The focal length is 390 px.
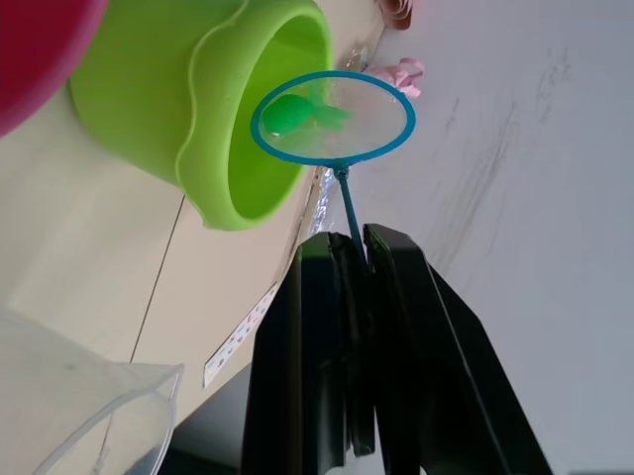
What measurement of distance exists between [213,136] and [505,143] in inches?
23.52

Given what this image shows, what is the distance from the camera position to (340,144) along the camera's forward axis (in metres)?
0.179

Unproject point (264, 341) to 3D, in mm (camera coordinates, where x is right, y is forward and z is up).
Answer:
(-9, 65, -18)

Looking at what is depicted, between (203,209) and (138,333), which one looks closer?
(203,209)

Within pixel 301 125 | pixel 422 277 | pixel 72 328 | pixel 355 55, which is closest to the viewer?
pixel 422 277

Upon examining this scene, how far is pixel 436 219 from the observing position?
2.210 feet

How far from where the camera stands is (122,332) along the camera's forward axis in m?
0.320

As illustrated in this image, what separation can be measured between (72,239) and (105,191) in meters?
0.035

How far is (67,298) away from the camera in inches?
9.78

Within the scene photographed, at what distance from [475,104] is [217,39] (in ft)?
1.919

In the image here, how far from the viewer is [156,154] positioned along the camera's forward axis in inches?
7.02

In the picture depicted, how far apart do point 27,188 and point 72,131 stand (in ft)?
0.120

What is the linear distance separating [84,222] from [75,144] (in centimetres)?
5.1

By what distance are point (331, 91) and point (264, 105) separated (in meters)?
0.037

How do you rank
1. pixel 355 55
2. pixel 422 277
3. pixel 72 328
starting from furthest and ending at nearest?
pixel 355 55
pixel 72 328
pixel 422 277

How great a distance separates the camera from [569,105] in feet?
1.982

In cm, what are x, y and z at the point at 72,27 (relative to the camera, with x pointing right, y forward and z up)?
(-6.8, 10.8, 5.8)

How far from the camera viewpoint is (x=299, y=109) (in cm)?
18.9

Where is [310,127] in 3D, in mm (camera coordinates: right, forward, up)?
(-3, 184, 50)

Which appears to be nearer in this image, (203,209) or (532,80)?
(203,209)

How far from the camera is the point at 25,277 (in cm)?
21.5

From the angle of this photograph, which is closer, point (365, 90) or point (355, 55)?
point (365, 90)

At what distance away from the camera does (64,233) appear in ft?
0.740
